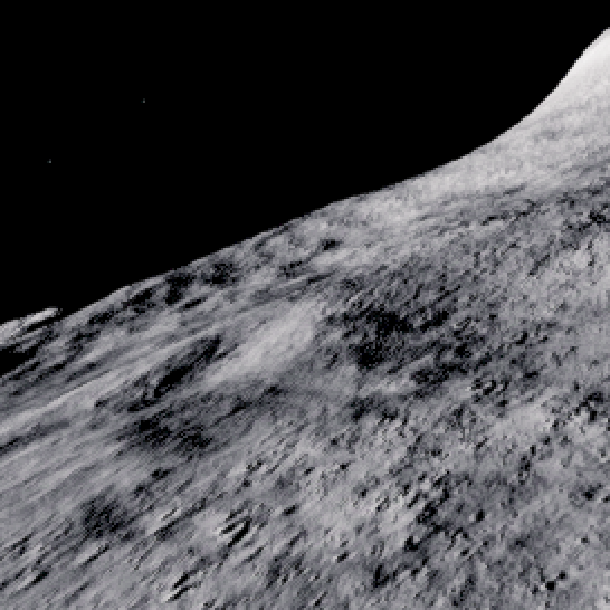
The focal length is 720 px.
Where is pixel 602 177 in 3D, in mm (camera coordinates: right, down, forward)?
(30284, -13976, 79734)

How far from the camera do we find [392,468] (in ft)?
75.2

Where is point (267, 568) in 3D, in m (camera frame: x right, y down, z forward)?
(-1.11, 6.00, 18.19)

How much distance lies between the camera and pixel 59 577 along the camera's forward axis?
77.3 ft

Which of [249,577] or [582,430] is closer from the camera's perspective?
[249,577]

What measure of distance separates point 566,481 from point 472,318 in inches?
1098

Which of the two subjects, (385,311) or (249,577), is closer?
(249,577)

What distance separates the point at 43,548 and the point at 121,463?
9.57 m

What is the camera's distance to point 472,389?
94.7 feet

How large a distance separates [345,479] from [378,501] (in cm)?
314

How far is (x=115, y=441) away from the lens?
143 ft

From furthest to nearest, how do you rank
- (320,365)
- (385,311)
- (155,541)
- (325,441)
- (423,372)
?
1. (385,311)
2. (320,365)
3. (423,372)
4. (325,441)
5. (155,541)

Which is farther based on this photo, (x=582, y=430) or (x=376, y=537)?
(x=582, y=430)

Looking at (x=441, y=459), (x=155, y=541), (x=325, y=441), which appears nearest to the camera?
(x=441, y=459)

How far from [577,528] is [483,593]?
249 centimetres

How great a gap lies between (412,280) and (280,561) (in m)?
45.6

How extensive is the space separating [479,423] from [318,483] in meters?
5.35

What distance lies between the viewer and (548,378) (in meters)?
27.0

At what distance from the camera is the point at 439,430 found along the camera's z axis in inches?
990

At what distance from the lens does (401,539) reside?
17095 mm

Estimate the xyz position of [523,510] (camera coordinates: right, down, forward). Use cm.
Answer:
(423, 399, 1653)

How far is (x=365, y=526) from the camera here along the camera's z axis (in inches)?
739

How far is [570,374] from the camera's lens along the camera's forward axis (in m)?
26.7
